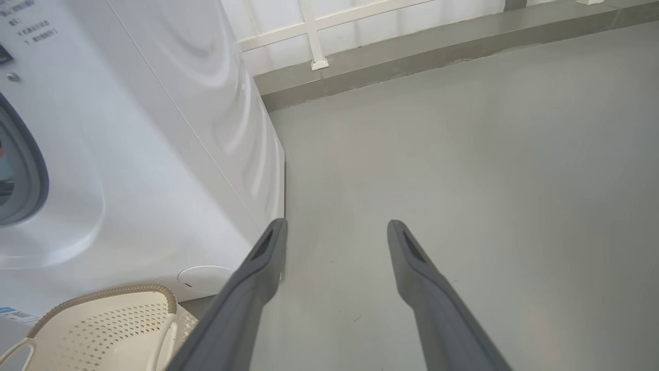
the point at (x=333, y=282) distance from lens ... 0.444 metres
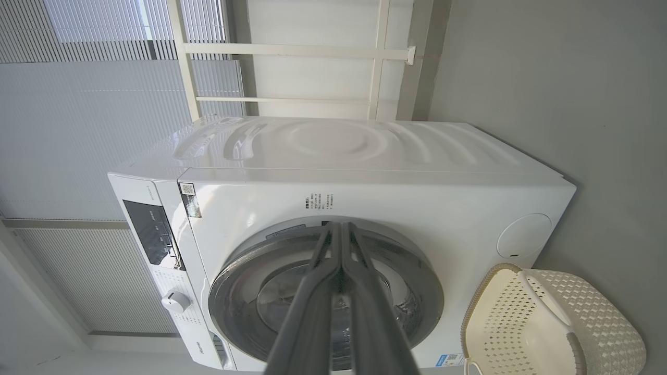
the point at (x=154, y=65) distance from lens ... 1.060 metres
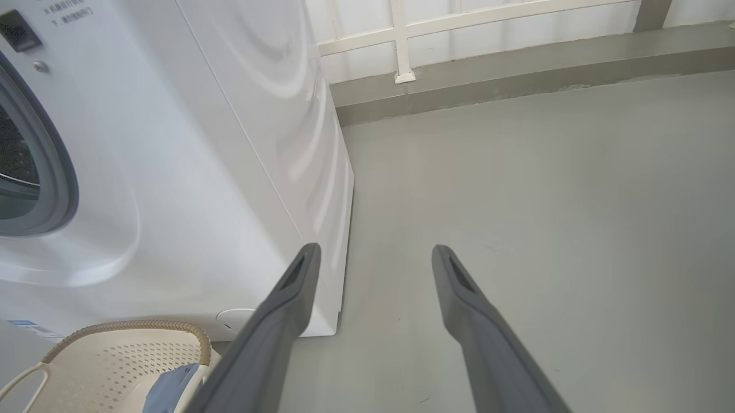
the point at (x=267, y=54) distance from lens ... 0.307 metres
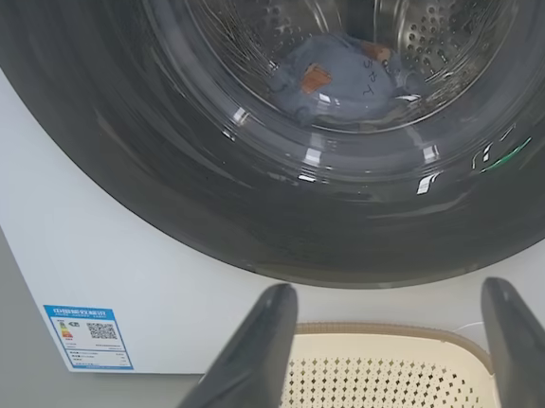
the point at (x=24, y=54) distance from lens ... 0.323 metres
